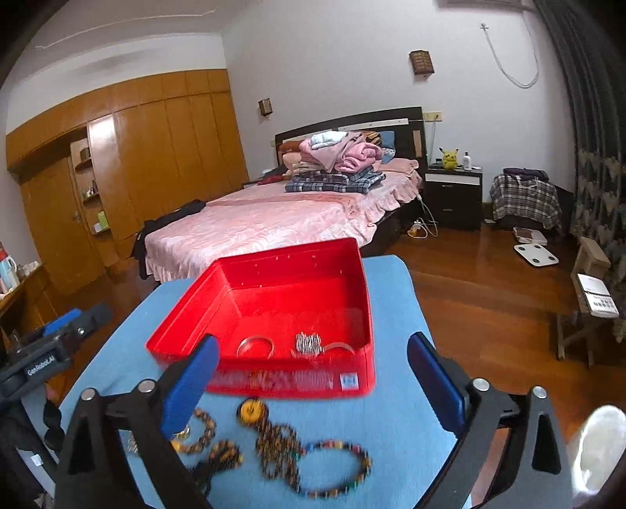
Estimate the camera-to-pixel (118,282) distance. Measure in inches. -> Around 84.7 inches.
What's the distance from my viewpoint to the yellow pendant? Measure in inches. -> About 7.8 inches from the camera.
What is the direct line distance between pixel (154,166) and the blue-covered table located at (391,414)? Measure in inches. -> It comes to 134.6 inches.
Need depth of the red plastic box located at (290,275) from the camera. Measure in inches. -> 15.8 inches.
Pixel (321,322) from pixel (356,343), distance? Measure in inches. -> It comes to 2.4 inches.
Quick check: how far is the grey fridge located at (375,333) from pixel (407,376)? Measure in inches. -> I can't answer that: there isn't a grey fridge in the photo.
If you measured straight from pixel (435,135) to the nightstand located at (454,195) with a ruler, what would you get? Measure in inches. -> About 26.2 inches.
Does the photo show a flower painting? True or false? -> false
